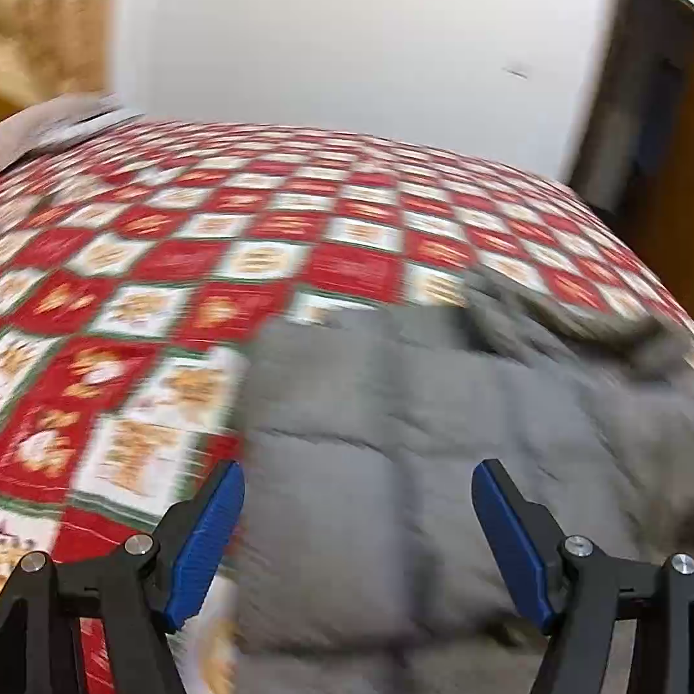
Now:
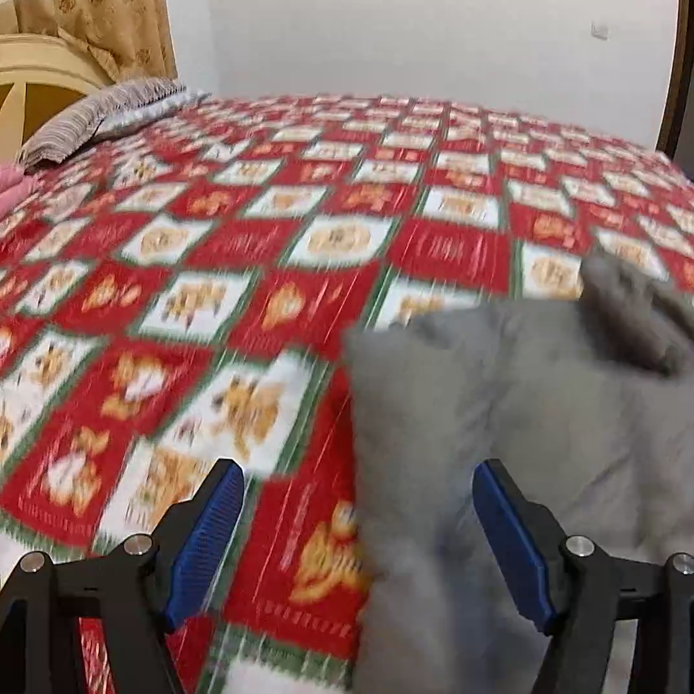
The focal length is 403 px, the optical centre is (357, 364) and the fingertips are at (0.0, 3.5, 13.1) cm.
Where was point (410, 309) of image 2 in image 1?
[319, 315]
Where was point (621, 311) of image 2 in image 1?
[487, 314]
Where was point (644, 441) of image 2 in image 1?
[516, 417]
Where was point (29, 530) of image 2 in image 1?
[6, 496]
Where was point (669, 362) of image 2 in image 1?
[539, 354]
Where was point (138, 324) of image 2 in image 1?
[92, 325]
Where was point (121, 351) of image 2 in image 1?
[79, 347]
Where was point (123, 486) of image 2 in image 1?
[93, 452]
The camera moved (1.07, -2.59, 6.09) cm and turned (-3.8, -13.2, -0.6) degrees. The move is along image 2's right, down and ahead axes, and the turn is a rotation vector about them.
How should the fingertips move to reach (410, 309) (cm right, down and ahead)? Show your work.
Same point in image 1: (319, 315)
Lens distortion: small
Without the rotation = (319, 315) rotated by (3.8, 13.2, 0.6) degrees = (413, 287)
Shift in y = 287 - 309 = -22 px
Pixels from centre = 287 - 364 = -77 px
Depth = (focal length · move down - pixels from centre · move ahead) / shift = (403 · (-2.59) - (-77) · 6.09) / (-22) = (-1043.77 - (-468.93)) / (-22) = -574.84 / (-22) = 26.1 cm
Right of the camera = (x - centre x) · depth / focal length = (410 - 357) · 26.1 / 403 = 3.4 cm
Down from the camera = (y - centre y) · depth / focal length = (309 - 364) · 26.1 / 403 = -3.6 cm
Offset = (right, down, depth) - fingertips = (3.4, -3.6, 26.1) - (0.0, 3.5, 13.1) = (3.4, -7.1, 13.0) cm
If I closed now, would that point be between the fingertips? no
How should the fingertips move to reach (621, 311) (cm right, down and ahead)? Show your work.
Same point in image 1: (487, 314)
Lens distortion: too large to triangulate
Depth by eye ≈ 20.8 cm
Right of the camera ≈ 16.2 cm
Down from the camera ≈ -3.3 cm
Offset = (right, down, depth) - fingertips = (16.2, -3.3, 20.8) - (0.0, 3.5, 13.1) = (16.2, -6.8, 7.7) cm
If I closed now, would that point be between the fingertips? no
